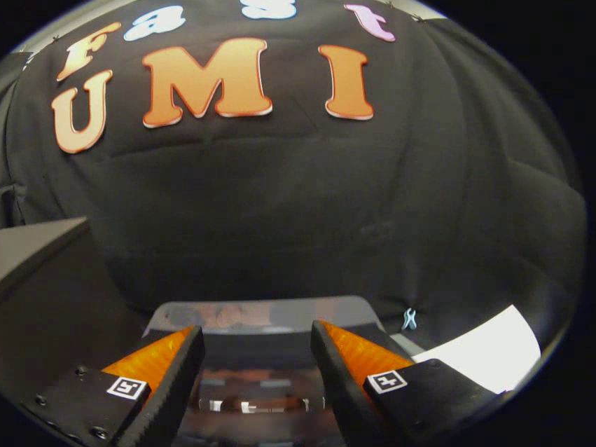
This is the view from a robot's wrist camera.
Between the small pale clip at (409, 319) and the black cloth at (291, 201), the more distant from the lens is the small pale clip.
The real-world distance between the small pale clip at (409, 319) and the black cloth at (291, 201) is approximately one hundred seven centimetres.
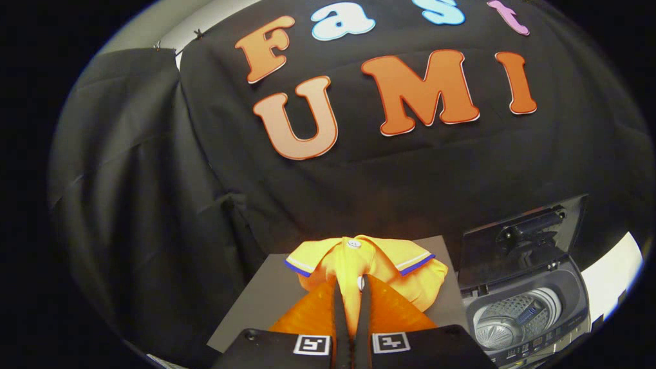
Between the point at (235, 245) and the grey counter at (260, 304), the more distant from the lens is the point at (235, 245).
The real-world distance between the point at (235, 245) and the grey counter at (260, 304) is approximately fifty-six centimetres.
